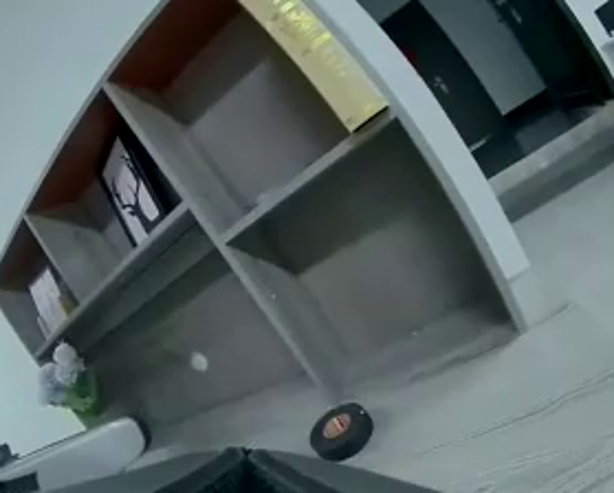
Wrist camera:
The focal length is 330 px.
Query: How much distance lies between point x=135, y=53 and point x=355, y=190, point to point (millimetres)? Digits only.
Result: 354
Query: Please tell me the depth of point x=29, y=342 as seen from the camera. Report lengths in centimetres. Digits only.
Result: 61
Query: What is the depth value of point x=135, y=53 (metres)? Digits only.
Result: 0.38
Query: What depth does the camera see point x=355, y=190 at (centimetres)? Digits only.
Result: 48
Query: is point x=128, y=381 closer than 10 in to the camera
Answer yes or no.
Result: no
